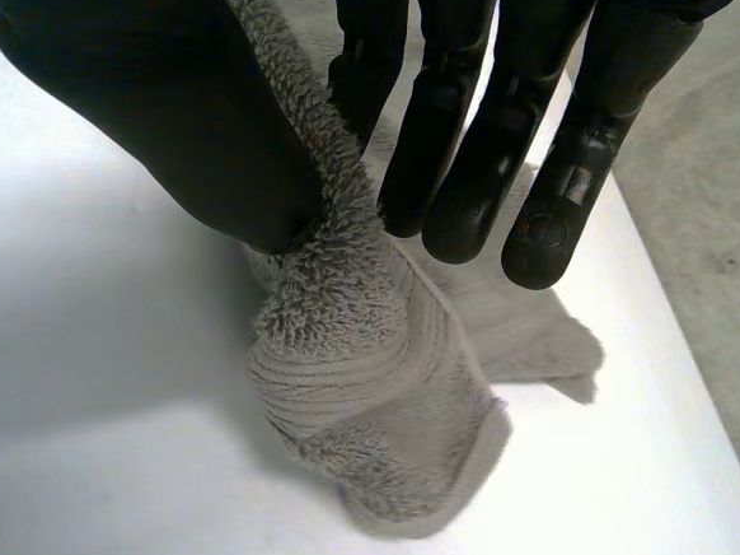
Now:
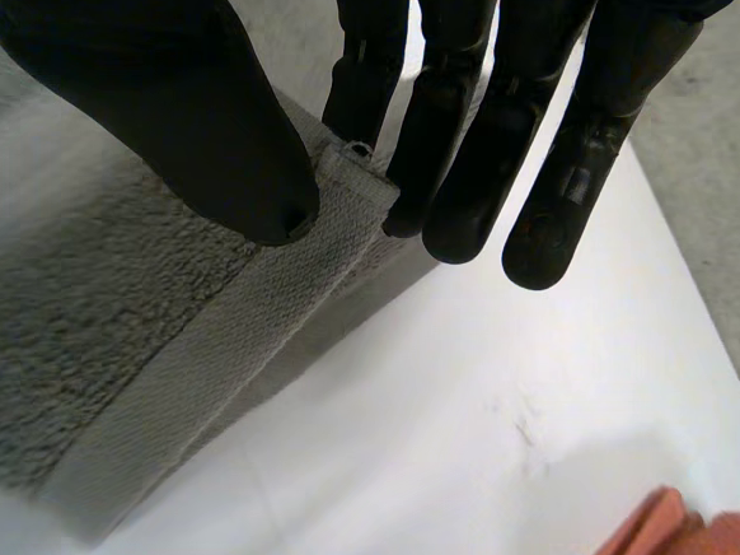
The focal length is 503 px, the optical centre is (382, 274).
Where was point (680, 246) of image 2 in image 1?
[718, 411]
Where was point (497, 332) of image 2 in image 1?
[609, 519]
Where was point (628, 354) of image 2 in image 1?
[700, 534]
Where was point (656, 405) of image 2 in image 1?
out of view
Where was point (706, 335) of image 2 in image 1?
out of view
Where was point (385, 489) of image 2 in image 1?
out of view
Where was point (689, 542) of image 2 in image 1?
out of view
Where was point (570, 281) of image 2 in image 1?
[651, 458]
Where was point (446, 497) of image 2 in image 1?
out of view
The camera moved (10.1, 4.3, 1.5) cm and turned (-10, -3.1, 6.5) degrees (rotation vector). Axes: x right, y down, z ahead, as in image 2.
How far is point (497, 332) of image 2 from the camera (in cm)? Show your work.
In image 1: (609, 519)
Lens distortion: small
Without the rotation = (609, 519) rotated by (10, 3.1, -6.5) degrees = (648, 396)
Disparity in x = 648 - 497 = 151 px
Pixels from centre = 648 - 382 = 266 px
Depth = (focal length × move right - pixels from centre × move ahead) / disparity = (503 × 10.1 - 266 × 1.5) / 151 = (5080.3 - 399) / 151 = 4681.3 / 151 = 31.0 cm
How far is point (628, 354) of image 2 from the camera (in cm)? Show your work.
In image 1: (700, 534)
Lens distortion: small
Without the rotation = (700, 534) rotated by (10, 3.1, -6.5) degrees = (739, 401)
Disparity in x = 739 - 628 = 111 px
Pixels from centre = 739 - 382 = 357 px
Depth = (focal length × move right - pixels from centre × move ahead) / disparity = (503 × 10.1 - 357 × 1.5) / 111 = (5080.3 - 535.5) / 111 = 4544.8 / 111 = 40.9 cm
